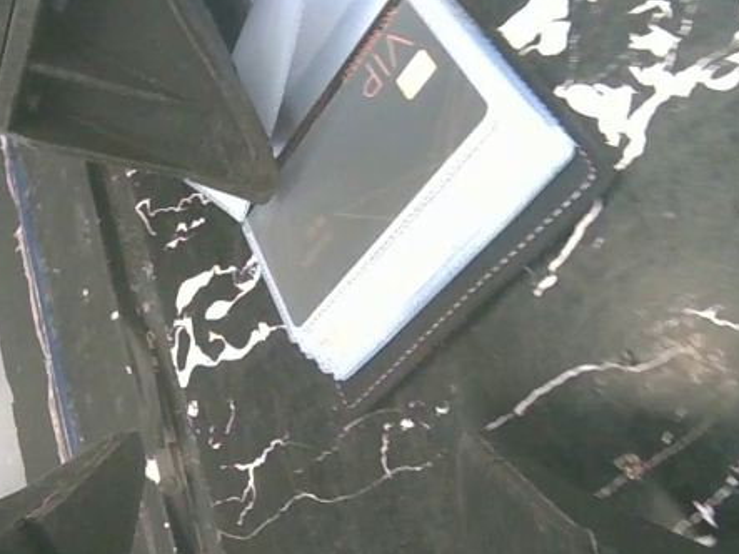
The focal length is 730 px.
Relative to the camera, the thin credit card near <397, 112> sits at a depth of 0.195 metres.
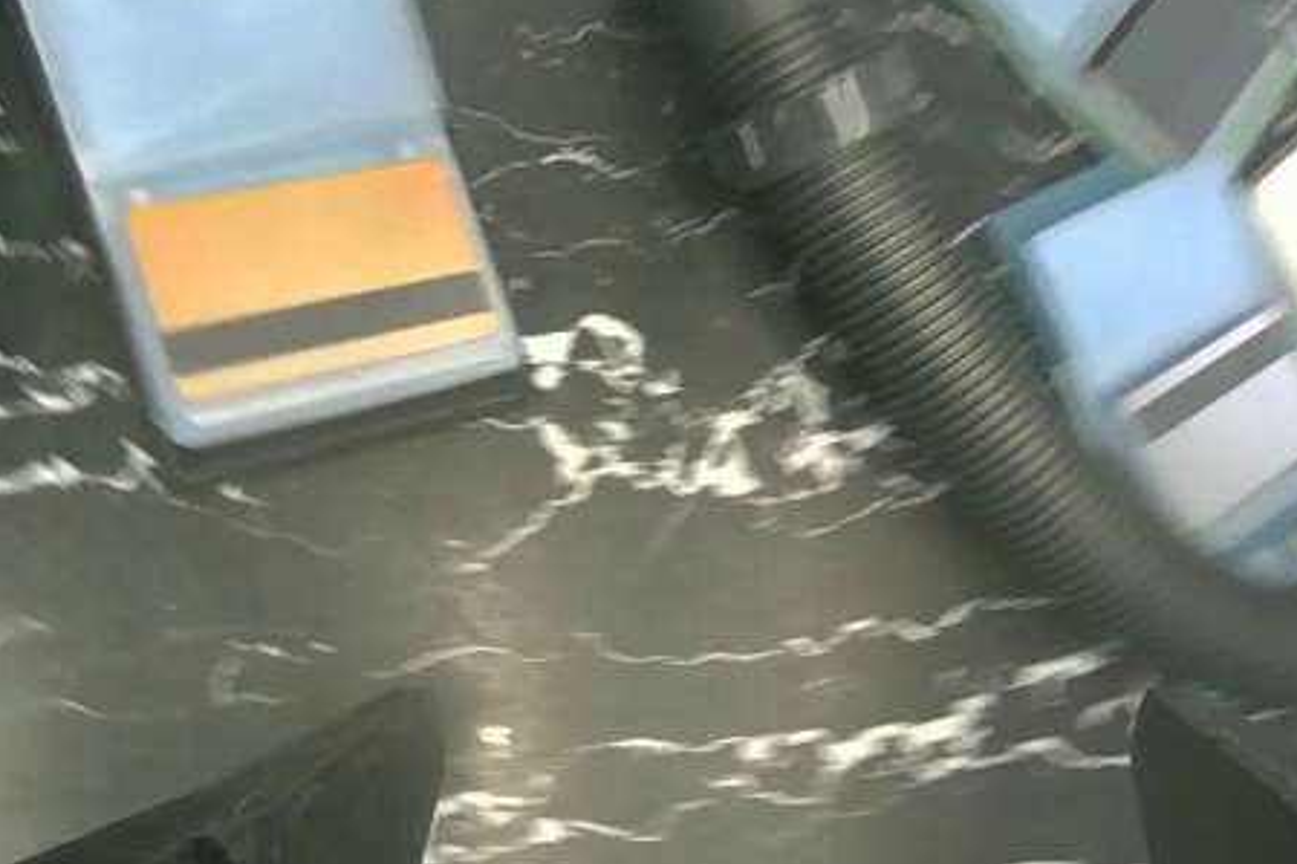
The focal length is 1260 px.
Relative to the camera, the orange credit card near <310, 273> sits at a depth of 0.341 metres.
